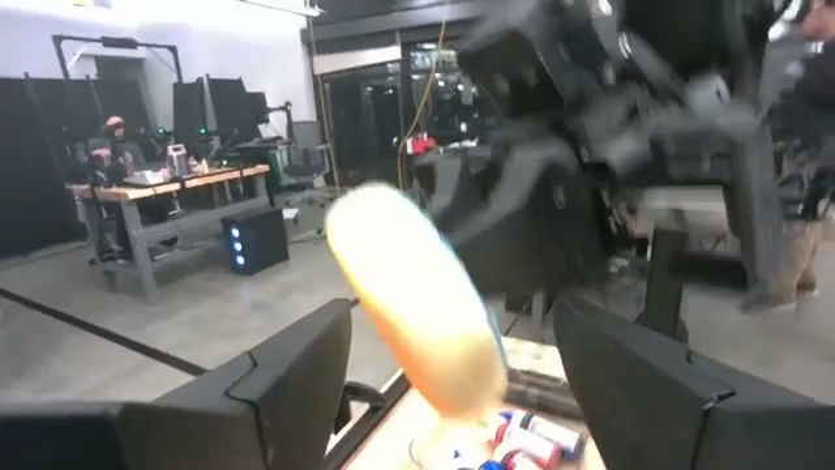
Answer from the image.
To line the gripper up with the donut at (x=416, y=303), it needs to move 1.1 centimeters to the left.
The distance between the lens and the donut at (x=416, y=303) is 11.4 centimeters.
